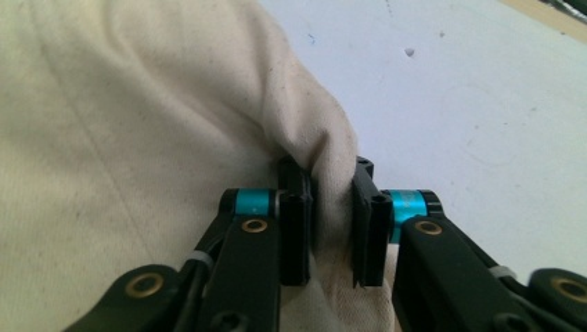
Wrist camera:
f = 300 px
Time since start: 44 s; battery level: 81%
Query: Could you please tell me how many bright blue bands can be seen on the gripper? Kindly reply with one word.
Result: Two
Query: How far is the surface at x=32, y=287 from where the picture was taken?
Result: Approx. 88 millimetres.
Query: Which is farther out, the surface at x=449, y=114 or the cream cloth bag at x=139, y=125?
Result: The surface at x=449, y=114.
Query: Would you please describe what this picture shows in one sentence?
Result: A black robotic gripper with blue accents is pinching a fold of cream-coloured fabric over a pale surface.
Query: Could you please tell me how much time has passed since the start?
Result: 44 seconds have passed since the start.
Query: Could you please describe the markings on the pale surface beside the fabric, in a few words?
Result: Small dark specks and marks
